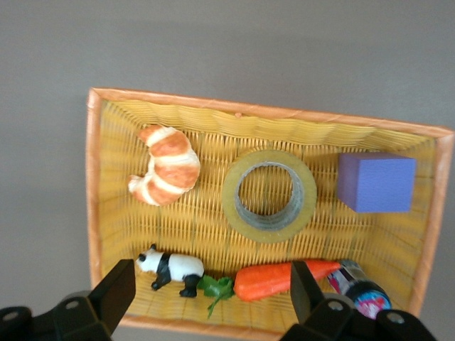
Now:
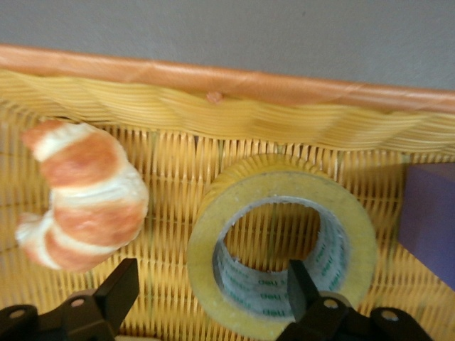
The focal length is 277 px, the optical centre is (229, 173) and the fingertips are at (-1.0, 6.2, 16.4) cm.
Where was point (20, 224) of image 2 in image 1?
[131, 180]
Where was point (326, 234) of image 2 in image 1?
[295, 189]
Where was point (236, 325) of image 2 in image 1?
[246, 232]
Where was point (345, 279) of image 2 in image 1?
[301, 207]
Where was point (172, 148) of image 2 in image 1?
[211, 142]
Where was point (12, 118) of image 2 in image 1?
[132, 124]
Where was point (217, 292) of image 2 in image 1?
[236, 213]
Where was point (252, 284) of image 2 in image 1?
[254, 218]
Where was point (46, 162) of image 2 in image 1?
[156, 144]
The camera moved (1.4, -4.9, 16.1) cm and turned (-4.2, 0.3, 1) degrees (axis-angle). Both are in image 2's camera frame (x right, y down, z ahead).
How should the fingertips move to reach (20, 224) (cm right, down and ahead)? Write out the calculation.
In image 1: (131, 180)
Lens distortion: small
With the camera's turn undone = (131, 180) rotated by (4.2, -0.3, -1) degrees = (129, 161)
Parallax in x = 129 - 20 = 109 px
Pixels from centre = 129 - 229 = -100 px
Depth = (focal length * move right - pixels from centre * move ahead) / parallax = (277 * 1.4 - (-100) * 16.1) / 109 = (387.8 - (-1610)) / 109 = 1997.8 / 109 = 18.3 cm
Right of the camera ≈ -14.0 cm
Down from the camera ≈ 3.4 cm
From the fingertips = (right, down, depth) - fingertips = (-14.0, 3.4, 18.3) - (-1.0, 6.2, 16.4) = (-13.0, -2.8, 1.9) cm
Is that point where the fingertips would close? no
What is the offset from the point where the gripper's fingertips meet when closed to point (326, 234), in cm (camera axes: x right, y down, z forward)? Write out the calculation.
In image 1: (295, 189)
Lens distortion: small
With the camera's turn undone = (295, 189) rotated by (4.2, -0.3, -1) degrees = (293, 168)
Parallax in y = 168 - 234 = -66 px
Pixels from centre = 168 - 173 = -5 px
Depth = (focal length * move down - pixels from centre * move ahead) / parallax = (277 * (-4.9) - (-5) * 16.1) / (-66) = (-1357.3 - (-80.5)) / (-66) = -1276.8 / (-66) = 19.3 cm
Right of the camera = (x - centre x) * depth / focal length = (326 - 229) * 19.3 / 277 = 6.8 cm
Down from the camera = (y - centre y) * depth / focal length = (234 - 173) * 19.3 / 277 = 4.3 cm
From the fingertips = (right, down, depth) - fingertips = (6.8, 4.3, 19.3) - (-1.0, 6.2, 16.4) = (7.8, -1.9, 2.9) cm
Is that point where the fingertips would close? no
